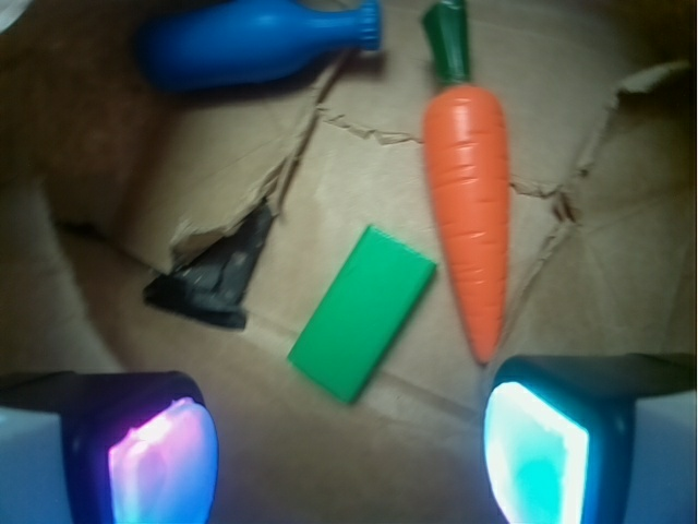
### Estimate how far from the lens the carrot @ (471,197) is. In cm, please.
11.4

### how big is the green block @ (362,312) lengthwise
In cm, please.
5.9

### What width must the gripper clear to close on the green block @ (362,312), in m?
0.029

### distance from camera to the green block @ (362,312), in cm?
12.9

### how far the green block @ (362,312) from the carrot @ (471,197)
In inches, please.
2.1

